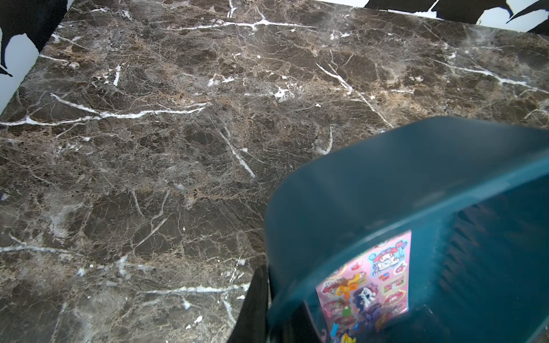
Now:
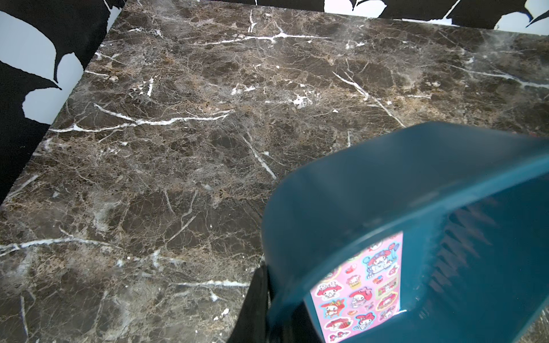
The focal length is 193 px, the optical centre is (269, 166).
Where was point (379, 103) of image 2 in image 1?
[362, 97]
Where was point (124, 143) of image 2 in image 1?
[87, 138]
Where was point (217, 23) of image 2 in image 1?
[193, 6]
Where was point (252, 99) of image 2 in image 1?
[230, 92]
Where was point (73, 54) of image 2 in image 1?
[25, 35]
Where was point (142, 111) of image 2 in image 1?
[107, 102]
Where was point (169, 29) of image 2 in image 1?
[139, 10]
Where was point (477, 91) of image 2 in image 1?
[458, 87]
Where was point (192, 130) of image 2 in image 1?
[164, 124]
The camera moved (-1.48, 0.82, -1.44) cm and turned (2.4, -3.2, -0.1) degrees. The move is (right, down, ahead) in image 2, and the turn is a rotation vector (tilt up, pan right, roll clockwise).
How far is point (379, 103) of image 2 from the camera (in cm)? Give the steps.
In image 1: (362, 97)
Lens distortion: small
Without the rotation = (362, 97) rotated by (-2.4, 3.2, 0.1) degrees = (374, 104)
Disparity in x = 374 - 379 = -5 px, too small to triangulate
Depth by eye: about 33.8 cm
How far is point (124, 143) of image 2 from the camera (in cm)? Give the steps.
In image 1: (87, 138)
Lens distortion: small
Without the rotation = (87, 138) rotated by (-2.4, 3.2, 0.1) degrees = (107, 147)
Disparity in x = 107 - 124 = -17 px
Pixels from centre = 107 - 269 = -162 px
Depth = (focal length * move right - pixels from centre * move ahead) / disparity = (193 * (-1.48) - (-162) * (-1.44)) / (-17) = (-285.64 - 233.28) / (-17) = -518.92 / (-17) = 30.5 cm
